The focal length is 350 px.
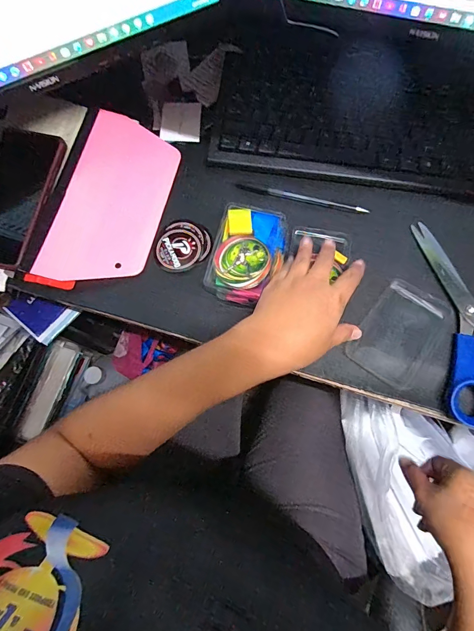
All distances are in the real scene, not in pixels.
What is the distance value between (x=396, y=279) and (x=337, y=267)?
7.2cm

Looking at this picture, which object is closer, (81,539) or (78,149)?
(81,539)

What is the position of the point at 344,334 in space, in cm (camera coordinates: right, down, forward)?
(10.6, 1.9, 34.0)

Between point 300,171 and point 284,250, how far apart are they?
110 millimetres

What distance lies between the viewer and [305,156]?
0.424 m

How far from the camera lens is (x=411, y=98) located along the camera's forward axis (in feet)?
1.304

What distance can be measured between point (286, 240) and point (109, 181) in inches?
8.80

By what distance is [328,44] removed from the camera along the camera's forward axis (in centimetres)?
39.1

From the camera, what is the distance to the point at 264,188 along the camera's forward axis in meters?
0.423

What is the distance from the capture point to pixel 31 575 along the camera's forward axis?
0.172 metres

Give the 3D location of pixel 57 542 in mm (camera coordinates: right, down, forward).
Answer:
(-97, 123, 188)

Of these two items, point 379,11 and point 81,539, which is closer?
point 81,539

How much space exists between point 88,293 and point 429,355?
1.245 feet

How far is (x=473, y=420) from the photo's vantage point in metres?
0.333

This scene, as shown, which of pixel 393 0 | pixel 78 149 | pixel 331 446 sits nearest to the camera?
pixel 393 0

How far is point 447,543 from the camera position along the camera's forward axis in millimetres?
311

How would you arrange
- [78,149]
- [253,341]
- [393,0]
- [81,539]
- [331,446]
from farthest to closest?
[331,446]
[78,149]
[393,0]
[253,341]
[81,539]

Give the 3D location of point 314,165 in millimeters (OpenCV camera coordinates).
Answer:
(94, -183, 425)

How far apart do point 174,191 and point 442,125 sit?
1.058 feet

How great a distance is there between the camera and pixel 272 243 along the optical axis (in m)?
0.387

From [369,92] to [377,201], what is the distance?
12.3 centimetres

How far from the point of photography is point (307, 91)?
16.34 inches

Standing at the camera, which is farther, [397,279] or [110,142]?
[110,142]
